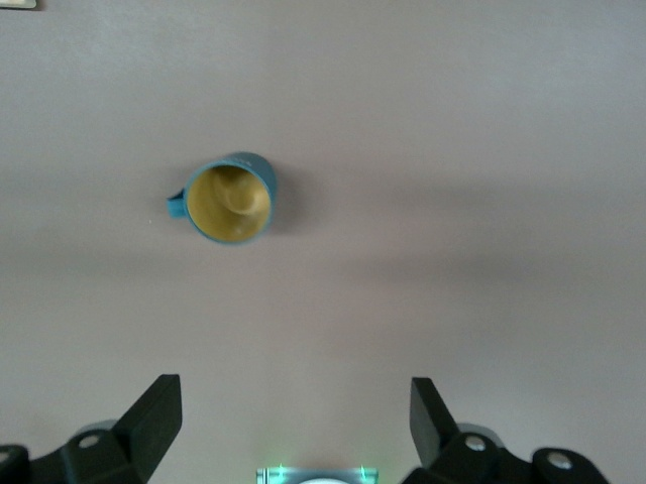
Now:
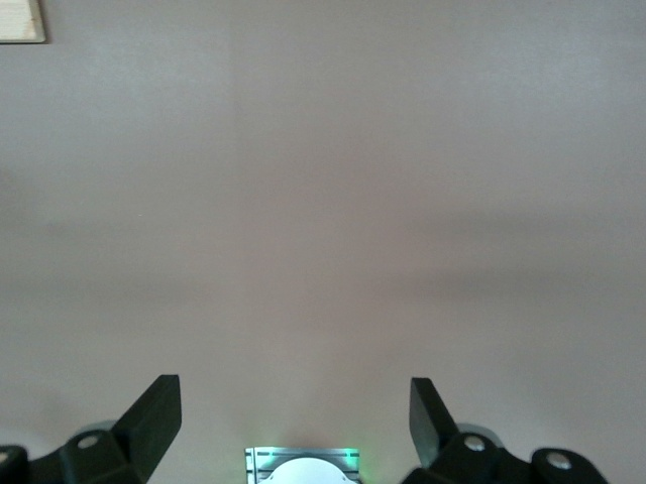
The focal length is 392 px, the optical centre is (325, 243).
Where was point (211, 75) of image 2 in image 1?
[242, 61]
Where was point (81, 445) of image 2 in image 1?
on the gripper
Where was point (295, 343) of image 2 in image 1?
[318, 363]
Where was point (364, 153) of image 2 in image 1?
[413, 162]
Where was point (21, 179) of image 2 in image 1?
[5, 174]
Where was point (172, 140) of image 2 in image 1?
[191, 136]
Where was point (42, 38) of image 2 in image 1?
[33, 4]
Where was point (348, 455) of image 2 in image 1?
[366, 475]
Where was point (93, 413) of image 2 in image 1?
hidden
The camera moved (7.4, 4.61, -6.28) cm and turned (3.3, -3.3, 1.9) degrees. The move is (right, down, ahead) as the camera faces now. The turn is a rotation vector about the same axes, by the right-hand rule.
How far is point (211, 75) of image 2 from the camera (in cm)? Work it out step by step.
In image 1: (242, 61)
Lens distortion: small
Without the rotation = (242, 61) rotated by (-3.3, 3.3, -1.9) degrees = (262, 92)
Disparity in x = 262 − 211 = 51 px
Pixels from centre = 262 − 325 = -63 px
Depth = (focal length × move right − pixels from centre × move ahead) / disparity = (392 × 7.4 − (-63) × (-6.28)) / 51 = (2900.8 − 395.64) / 51 = 2505.16 / 51 = 49.1 cm
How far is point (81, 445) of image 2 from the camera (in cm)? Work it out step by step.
In image 1: it moves with the camera, so can't triangulate
Depth ≈ 10.3 cm
